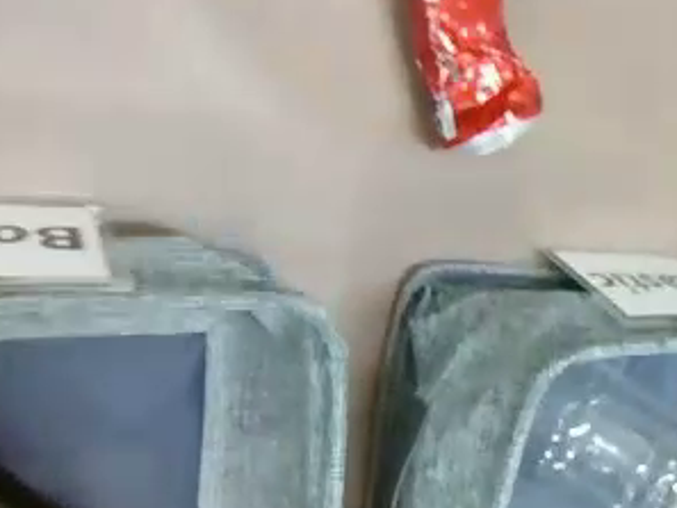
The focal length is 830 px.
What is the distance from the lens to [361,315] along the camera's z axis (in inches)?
16.29

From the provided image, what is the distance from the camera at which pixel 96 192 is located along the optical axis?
0.350m

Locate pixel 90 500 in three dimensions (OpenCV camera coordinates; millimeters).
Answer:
(-119, 112, 363)

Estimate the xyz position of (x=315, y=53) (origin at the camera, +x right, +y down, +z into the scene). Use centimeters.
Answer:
(-1.2, -9.4, 38.0)

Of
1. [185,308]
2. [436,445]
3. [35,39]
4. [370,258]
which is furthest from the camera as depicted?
[370,258]

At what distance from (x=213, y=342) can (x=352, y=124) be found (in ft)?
0.401

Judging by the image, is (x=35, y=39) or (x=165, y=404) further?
(x=165, y=404)

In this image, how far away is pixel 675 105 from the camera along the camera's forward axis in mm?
480

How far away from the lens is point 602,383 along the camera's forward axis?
19.03 inches

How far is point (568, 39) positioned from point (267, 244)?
0.203 m

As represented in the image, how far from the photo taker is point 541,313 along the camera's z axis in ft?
1.218

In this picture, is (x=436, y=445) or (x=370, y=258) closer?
(x=436, y=445)

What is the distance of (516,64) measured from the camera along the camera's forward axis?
37.2 centimetres

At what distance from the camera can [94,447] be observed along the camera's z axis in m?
0.361

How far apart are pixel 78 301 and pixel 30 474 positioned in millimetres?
127

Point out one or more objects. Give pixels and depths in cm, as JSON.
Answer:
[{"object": "Plastic basket", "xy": [441, 477], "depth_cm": 36.0}, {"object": "red can", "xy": [454, 14], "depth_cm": 36.8}, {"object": "Bottle basket", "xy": [272, 429], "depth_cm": 38.5}]

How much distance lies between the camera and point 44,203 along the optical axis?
0.341 metres

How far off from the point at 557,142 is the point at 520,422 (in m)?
0.186
